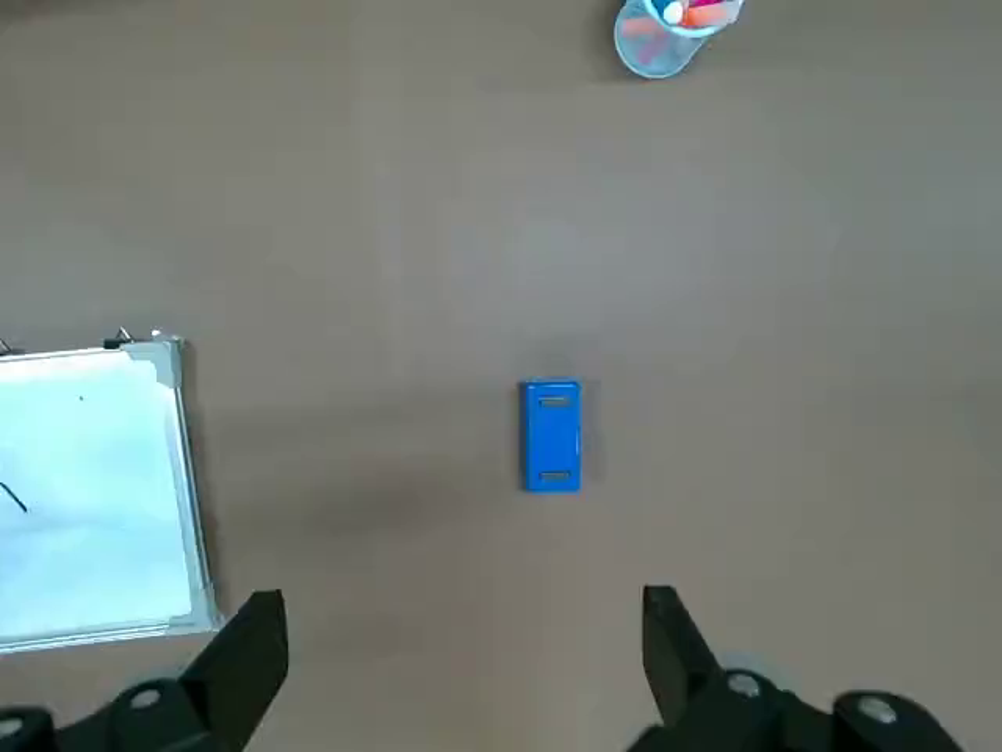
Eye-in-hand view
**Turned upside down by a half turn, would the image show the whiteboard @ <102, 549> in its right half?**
Yes

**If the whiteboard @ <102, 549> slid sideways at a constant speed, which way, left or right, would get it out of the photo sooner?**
Left

